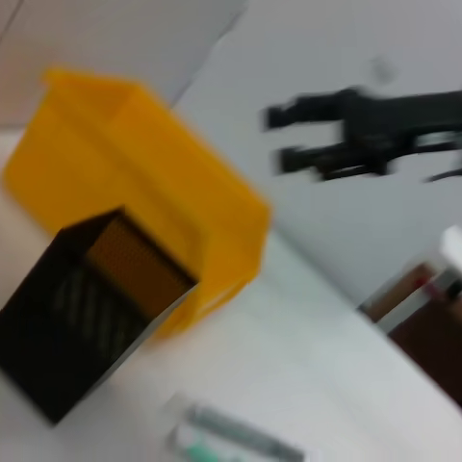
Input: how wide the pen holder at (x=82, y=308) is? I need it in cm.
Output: about 7.3 cm
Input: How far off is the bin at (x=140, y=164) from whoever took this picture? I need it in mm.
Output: about 433 mm
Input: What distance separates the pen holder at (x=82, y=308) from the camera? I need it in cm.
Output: about 32.6 cm
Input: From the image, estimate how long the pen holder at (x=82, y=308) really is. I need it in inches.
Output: about 4.8 in
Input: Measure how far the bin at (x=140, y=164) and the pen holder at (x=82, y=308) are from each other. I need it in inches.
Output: about 5.7 in
